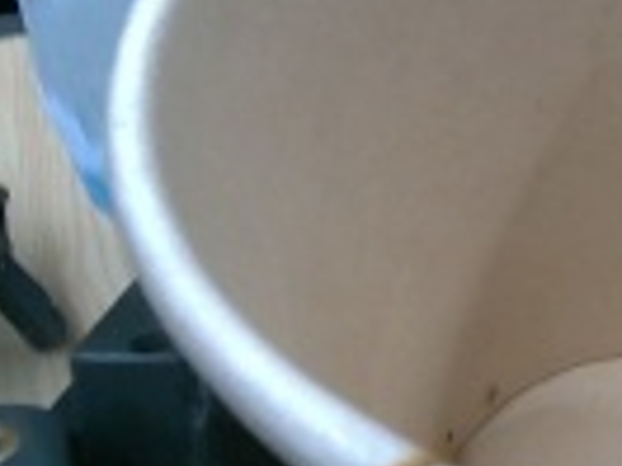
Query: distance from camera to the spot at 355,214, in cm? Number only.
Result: 10.0
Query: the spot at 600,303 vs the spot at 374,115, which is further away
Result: spot at 600,303
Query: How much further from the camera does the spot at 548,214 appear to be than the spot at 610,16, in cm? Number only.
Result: 2.6
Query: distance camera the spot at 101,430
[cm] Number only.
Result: 7.9
